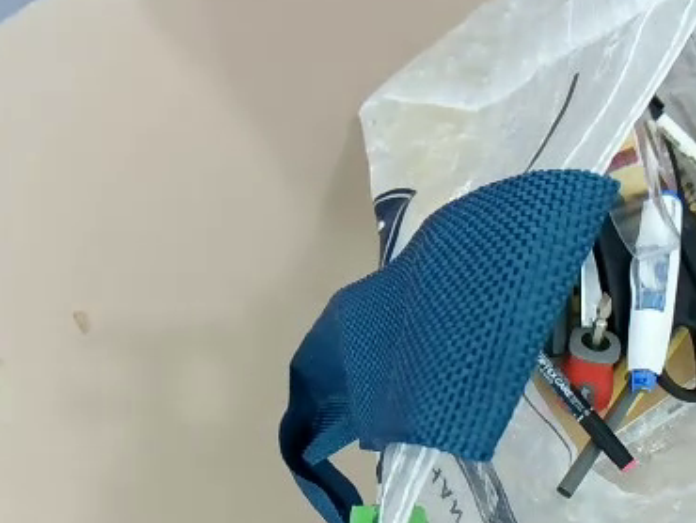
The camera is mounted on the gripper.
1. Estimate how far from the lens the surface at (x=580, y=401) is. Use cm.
30.3 centimetres from the camera.
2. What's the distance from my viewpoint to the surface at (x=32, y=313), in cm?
34.8 centimetres, roughly.
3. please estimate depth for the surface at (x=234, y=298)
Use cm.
Its depth is about 35.6 centimetres.
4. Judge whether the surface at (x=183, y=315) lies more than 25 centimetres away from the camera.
yes
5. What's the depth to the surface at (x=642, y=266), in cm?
It's about 30.6 centimetres away.
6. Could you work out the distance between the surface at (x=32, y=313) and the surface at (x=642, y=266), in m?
The distance is about 0.317 metres.
